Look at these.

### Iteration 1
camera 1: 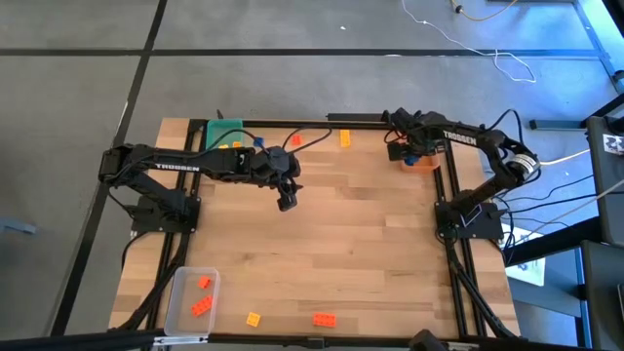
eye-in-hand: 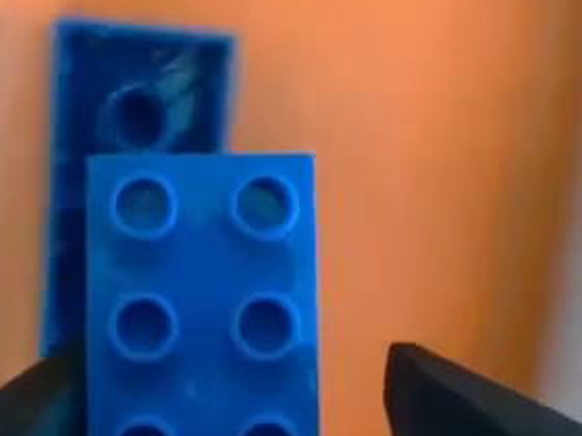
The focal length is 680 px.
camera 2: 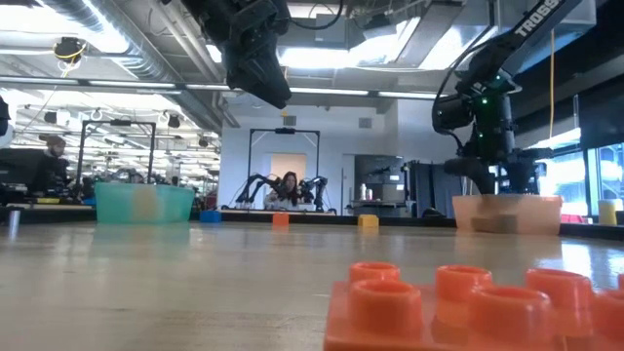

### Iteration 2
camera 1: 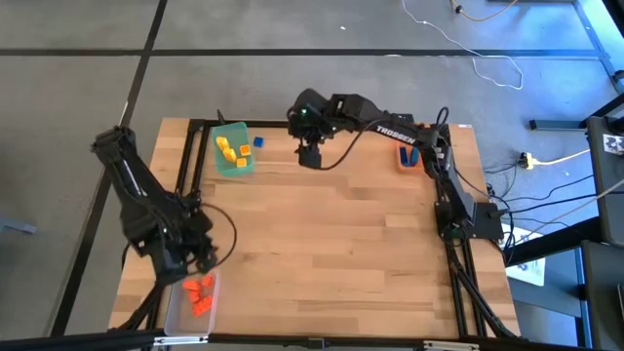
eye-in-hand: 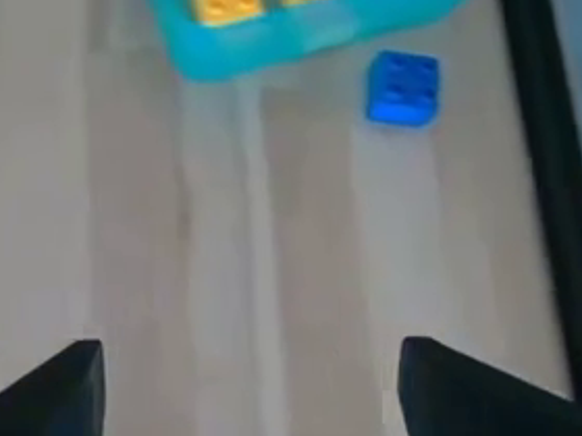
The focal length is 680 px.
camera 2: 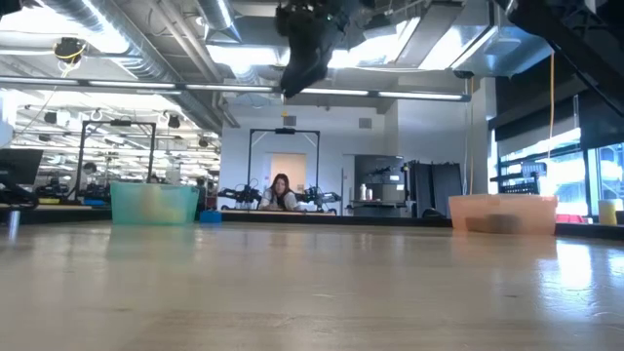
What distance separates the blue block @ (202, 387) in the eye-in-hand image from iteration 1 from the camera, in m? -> 0.088 metres
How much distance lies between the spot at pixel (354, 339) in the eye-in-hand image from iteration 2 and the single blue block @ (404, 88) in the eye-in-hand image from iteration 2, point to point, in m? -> 0.133 metres
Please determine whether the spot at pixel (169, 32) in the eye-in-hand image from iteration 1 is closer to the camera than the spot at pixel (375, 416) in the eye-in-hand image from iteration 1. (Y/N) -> Y
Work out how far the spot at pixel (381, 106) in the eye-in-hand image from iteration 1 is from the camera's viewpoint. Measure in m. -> 0.159 metres
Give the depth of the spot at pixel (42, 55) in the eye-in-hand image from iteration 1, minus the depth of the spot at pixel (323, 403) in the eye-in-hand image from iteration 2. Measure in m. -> -0.201 metres
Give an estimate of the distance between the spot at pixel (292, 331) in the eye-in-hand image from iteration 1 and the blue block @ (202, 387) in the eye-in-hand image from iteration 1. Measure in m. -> 0.014 metres
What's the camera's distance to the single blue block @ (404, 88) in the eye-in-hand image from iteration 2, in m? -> 0.370 metres
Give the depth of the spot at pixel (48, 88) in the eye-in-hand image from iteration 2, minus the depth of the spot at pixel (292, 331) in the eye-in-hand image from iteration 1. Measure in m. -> 0.259 metres
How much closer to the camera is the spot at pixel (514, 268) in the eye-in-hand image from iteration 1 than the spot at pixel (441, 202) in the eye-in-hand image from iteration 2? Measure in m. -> 0.205 metres
